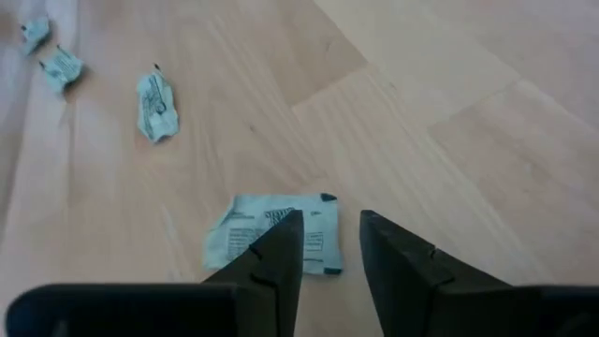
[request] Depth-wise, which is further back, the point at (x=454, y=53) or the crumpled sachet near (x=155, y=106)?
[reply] the crumpled sachet near (x=155, y=106)
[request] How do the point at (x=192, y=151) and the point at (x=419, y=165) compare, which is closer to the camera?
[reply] the point at (x=419, y=165)
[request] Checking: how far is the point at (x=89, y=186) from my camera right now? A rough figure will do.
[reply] 18 cm
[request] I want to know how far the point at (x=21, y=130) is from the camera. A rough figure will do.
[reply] 23 cm
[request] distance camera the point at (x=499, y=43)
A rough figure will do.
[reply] 14 cm
